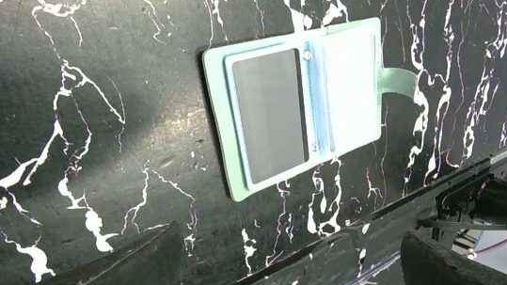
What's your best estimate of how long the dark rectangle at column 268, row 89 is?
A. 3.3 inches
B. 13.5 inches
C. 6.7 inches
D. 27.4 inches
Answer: A. 3.3 inches
